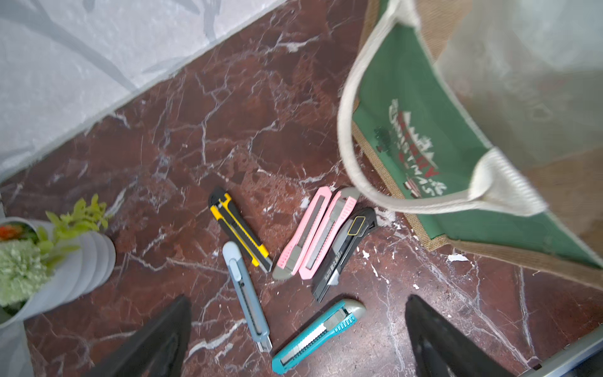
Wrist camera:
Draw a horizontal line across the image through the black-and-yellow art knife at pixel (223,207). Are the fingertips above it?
No.
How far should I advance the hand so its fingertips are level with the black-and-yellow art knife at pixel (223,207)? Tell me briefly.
0.242 meters along the approach axis.
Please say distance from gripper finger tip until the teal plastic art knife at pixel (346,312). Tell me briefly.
0.254 meters, roughly.
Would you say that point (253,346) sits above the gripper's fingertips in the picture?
No.
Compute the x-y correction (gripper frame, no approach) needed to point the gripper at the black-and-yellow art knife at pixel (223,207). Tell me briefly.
Shift 0.130 meters to the left and 0.101 meters down.
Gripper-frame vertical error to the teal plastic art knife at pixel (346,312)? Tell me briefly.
Move 0.203 meters down.
